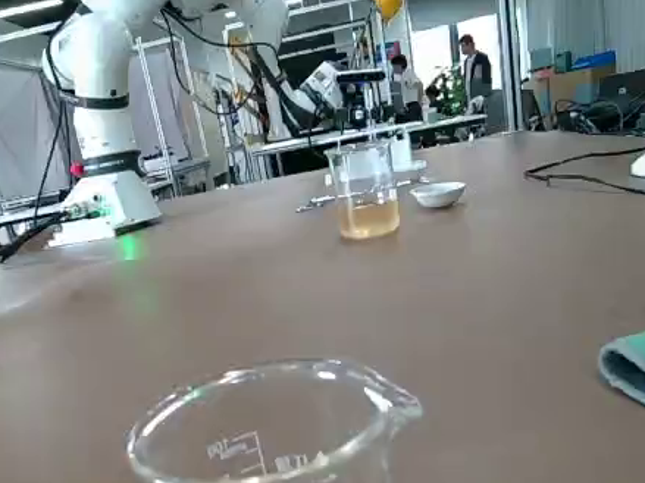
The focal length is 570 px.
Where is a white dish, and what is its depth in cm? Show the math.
Pixel: (434, 194)
Endpoints: (413, 195), (460, 195)
Size in pixels = 460 - 413 = 47 px
True size ≈ 5.8 cm
Distance from the camera = focal length · true size / size in pixels = 570 · 5.8 / 47 = 70.3 cm
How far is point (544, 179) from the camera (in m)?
0.787
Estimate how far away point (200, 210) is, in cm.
126.3
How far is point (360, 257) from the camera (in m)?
0.559
